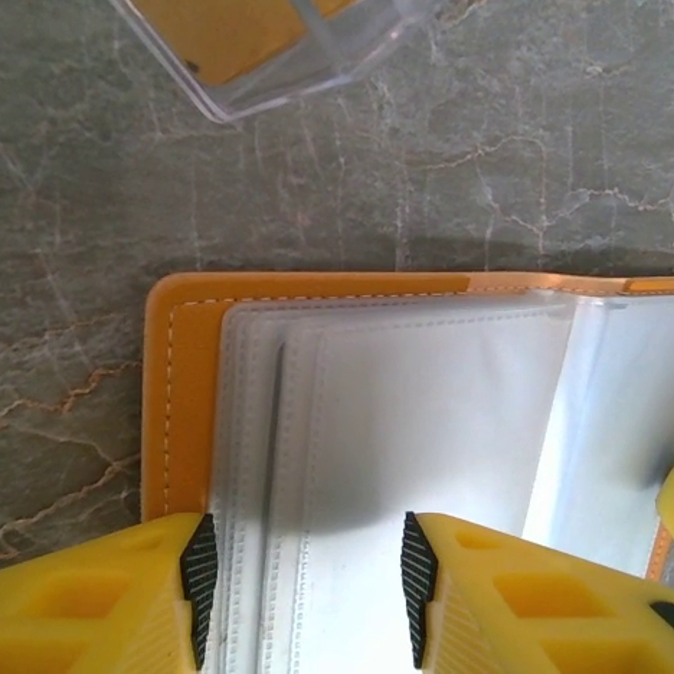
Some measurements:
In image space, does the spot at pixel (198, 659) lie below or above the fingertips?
below
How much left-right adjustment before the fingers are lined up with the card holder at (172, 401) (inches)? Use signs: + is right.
-0.8
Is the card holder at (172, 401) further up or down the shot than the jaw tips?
up
